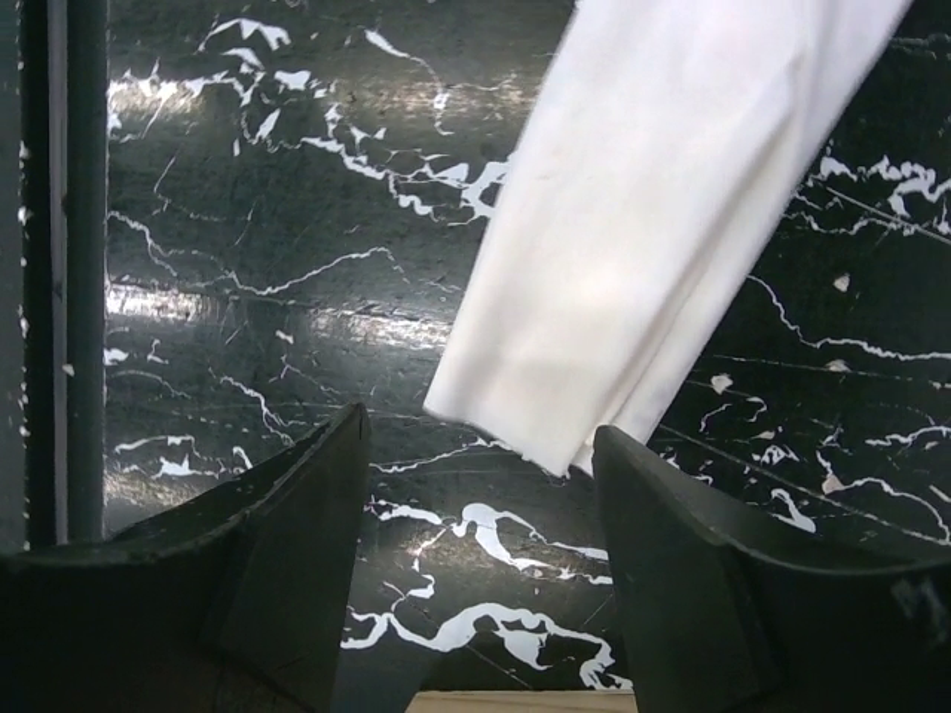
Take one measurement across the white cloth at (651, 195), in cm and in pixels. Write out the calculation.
True span ≈ 8.6 cm
Edges: (528, 122), (755, 258)
Span in pixels = sqrt((755 - 528)^2 + (258 - 122)^2) = 265 px
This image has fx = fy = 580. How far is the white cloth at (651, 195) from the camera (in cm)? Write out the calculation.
Distance = focal length * true span / span in pixels = 580 * 8.6 / 265 = 18.8 cm
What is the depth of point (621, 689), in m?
0.217
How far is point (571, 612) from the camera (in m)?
0.219
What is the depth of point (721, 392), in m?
0.198
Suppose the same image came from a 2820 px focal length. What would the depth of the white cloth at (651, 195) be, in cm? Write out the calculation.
Distance = focal length * true span / span in pixels = 2820 * 8.6 / 265 = 91.5 cm
